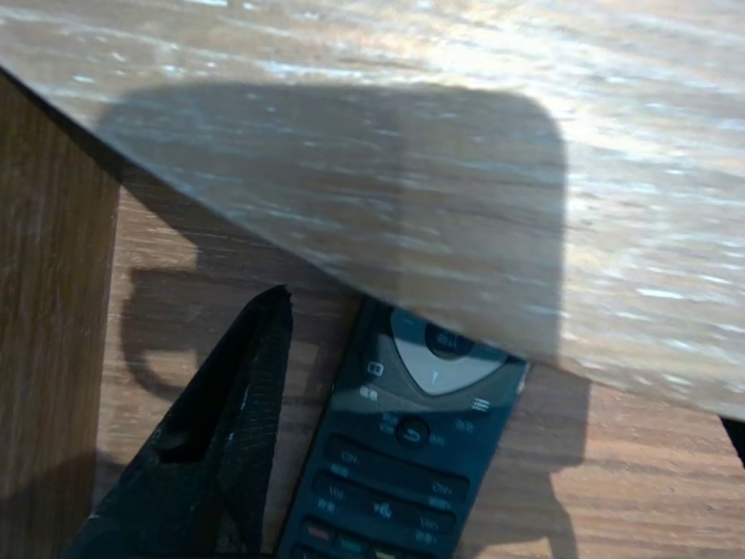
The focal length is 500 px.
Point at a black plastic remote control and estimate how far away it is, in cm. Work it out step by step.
Position in the image: (425, 389)
Edges: (318, 426), (479, 486)
Size in pixels = √((479 - 318)² + (486 - 426)²) = 172 px
True size ≈ 4.8 cm
Distance = focal length × true size / size in pixels = 500 × 4.8 / 172 = 14.0 cm
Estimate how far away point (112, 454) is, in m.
0.156
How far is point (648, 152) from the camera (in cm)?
5.0
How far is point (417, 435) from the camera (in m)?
0.138
